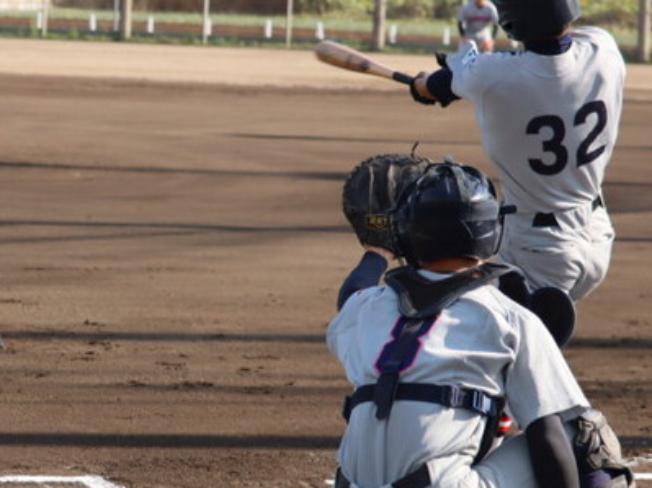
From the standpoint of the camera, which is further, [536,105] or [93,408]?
[93,408]

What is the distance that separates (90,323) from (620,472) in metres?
5.57

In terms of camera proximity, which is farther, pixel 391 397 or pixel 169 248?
pixel 169 248

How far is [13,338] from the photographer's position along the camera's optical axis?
32.1ft

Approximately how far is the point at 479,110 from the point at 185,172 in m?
12.2

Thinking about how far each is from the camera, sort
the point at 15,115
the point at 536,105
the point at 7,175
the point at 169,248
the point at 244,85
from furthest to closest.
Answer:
the point at 244,85, the point at 15,115, the point at 7,175, the point at 169,248, the point at 536,105

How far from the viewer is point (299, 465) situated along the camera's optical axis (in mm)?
7410

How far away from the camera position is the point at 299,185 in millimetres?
18016

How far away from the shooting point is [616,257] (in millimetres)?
14216

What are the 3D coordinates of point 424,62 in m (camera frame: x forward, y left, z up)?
(40.11, -2.12, 3.94)

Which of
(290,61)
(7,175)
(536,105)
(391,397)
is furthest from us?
(290,61)

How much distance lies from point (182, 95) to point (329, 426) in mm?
21349

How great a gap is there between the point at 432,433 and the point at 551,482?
0.36 m

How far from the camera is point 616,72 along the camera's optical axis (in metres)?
6.60

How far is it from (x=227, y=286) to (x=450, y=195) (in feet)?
23.4

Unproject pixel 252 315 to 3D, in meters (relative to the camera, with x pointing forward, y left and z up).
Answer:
(10.97, 0.44, -0.43)

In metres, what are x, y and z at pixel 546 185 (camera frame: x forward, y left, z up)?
(6.54, -0.77, 0.21)

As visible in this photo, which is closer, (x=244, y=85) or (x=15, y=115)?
(x=15, y=115)

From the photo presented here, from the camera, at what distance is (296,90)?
31621 millimetres

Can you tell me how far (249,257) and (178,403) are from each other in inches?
198

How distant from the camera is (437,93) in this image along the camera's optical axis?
6500mm

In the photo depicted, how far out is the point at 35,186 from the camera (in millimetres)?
16793

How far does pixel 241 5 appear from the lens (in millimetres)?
63795
